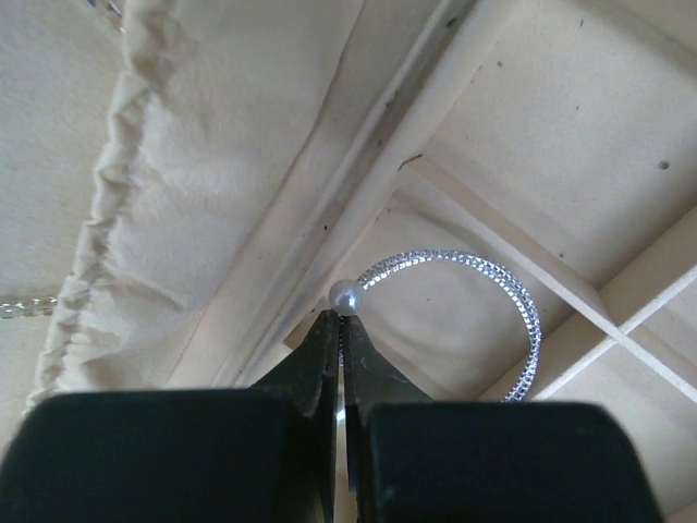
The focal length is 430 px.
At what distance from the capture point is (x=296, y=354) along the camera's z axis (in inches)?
3.95

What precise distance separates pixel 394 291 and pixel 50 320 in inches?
4.55

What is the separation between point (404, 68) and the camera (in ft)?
0.315

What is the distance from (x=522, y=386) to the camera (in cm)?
14.4

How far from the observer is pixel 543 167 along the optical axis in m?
0.141

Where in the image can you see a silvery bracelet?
[479, 265]

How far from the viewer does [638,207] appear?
0.443ft

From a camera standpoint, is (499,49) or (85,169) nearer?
(85,169)

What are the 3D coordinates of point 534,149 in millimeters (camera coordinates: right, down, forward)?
(61, -38, 140)

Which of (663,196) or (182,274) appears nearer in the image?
(182,274)

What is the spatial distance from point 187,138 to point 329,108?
0.120ft

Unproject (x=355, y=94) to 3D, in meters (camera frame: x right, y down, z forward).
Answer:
(0.001, -0.041, 0.100)

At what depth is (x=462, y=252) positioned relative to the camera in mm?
149

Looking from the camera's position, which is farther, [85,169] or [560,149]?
[560,149]

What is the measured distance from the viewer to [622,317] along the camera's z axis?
12.2cm

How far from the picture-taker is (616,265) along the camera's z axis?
0.142 meters

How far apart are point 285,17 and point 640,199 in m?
0.122

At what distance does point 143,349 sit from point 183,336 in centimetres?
1.6
